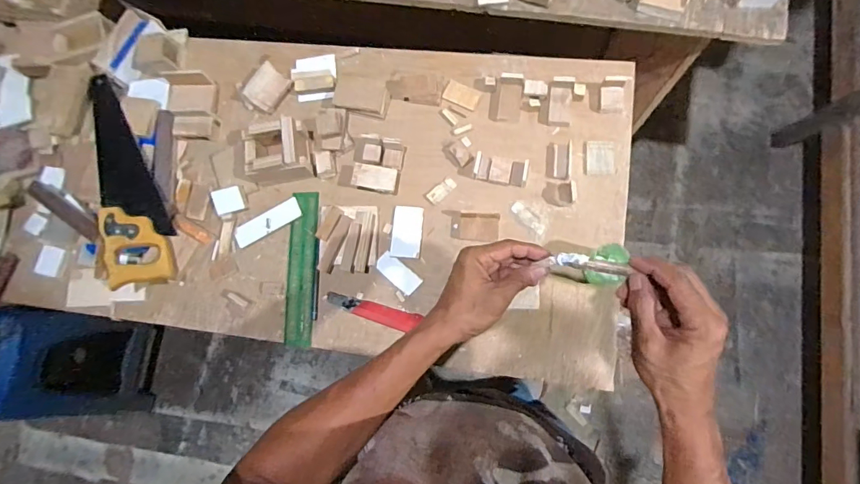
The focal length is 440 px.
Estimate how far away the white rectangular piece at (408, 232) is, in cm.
71.6
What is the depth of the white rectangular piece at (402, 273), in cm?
70.2
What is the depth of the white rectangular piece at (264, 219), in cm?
72.8
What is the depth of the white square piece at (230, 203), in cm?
72.7
